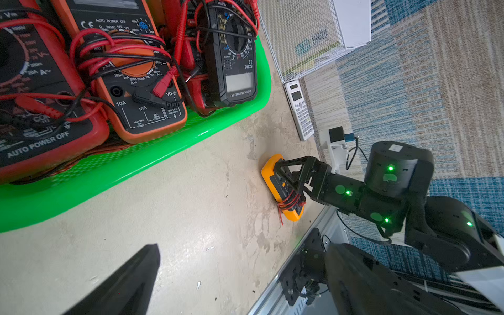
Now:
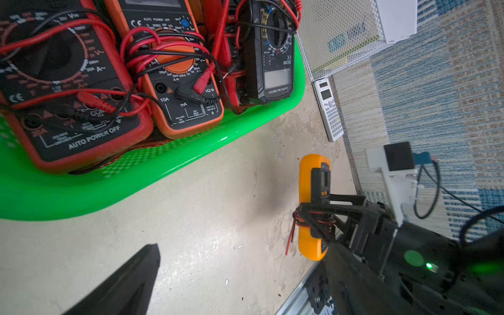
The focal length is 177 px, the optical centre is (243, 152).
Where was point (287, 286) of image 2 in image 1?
[262, 282]
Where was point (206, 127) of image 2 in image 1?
[169, 130]
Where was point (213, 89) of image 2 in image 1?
[175, 92]
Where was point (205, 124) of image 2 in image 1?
[167, 128]
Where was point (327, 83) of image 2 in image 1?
[297, 85]
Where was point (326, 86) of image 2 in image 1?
[296, 88]
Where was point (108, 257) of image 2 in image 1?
[64, 270]
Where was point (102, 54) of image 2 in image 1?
[46, 57]
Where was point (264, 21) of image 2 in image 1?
[222, 27]
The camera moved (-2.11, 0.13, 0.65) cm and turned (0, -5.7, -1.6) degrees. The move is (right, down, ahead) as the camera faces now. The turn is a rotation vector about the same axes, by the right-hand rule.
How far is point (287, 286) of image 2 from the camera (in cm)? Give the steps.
In image 1: (262, 282)
Lens distortion: small, but non-square pixels can throw off triangulation
Estimated depth ≈ 34.5 cm
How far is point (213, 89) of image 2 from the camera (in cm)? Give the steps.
In image 1: (175, 92)
Lens distortion: small
Corrected for the turn = (175, 92) rotated by (0, 5.7, 1.6) degrees = (196, 92)
Disparity in x = 196 - 213 = -17 px
Pixels from centre = 196 - 243 = -47 px
Depth = (focal length × move right - pixels from centre × move ahead) / disparity = (177 × (-2.11) - (-47) × 0.65) / (-17) = (-373.47 - (-30.55)) / (-17) = -342.92 / (-17) = 20.2 cm
